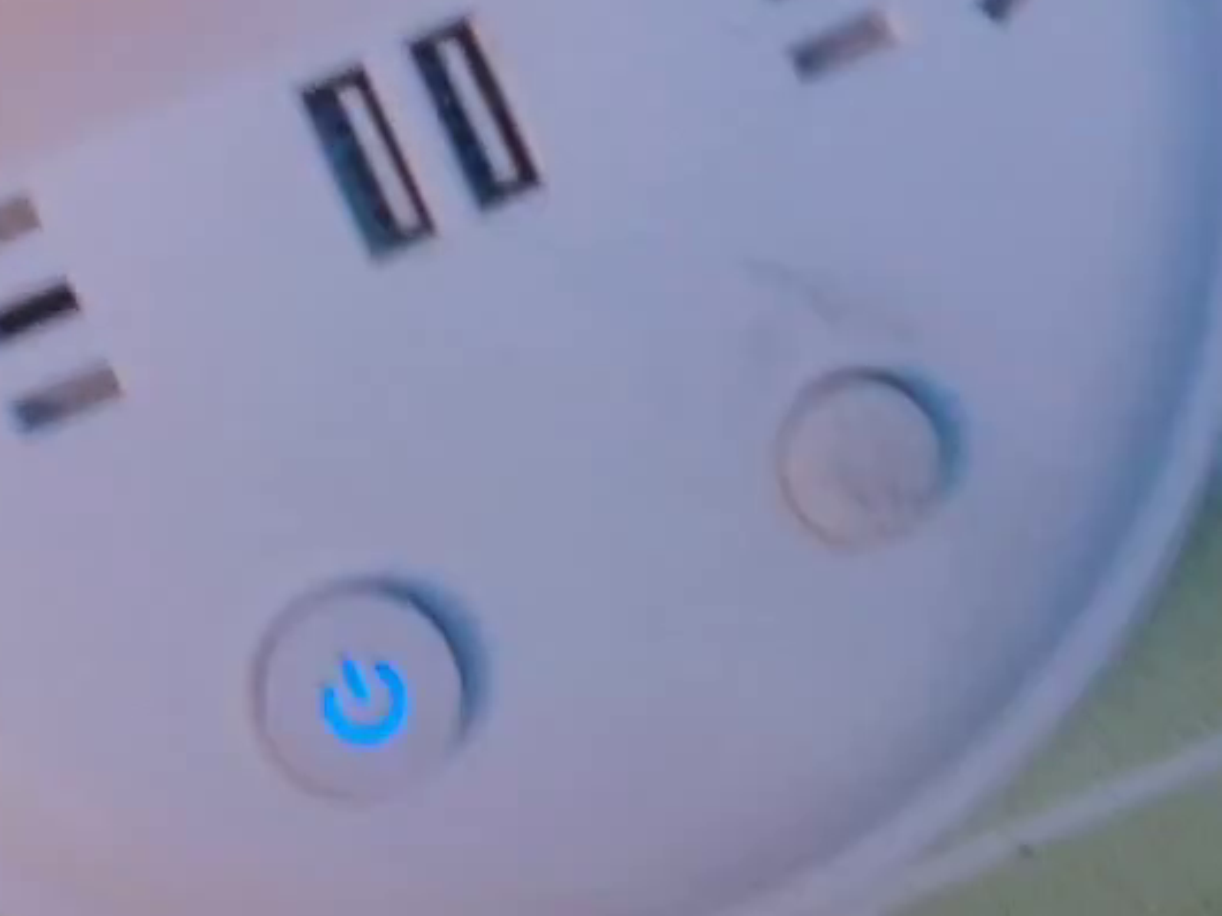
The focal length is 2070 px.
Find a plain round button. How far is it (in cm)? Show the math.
Pixel: (864, 459)
Opposite edges: (800, 400), (921, 520)
Size in pixels = √((921 − 800)² + (520 − 400)²) = 170 px
Physical size ≈ 1.3 cm
Depth = focal length × physical size / size in pixels = 2070 × 1.3 / 170 = 15.8 cm
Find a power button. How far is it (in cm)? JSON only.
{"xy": [362, 689], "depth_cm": 15.5}
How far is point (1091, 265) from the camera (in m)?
0.160
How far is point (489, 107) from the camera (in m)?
0.153
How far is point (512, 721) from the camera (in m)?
0.158
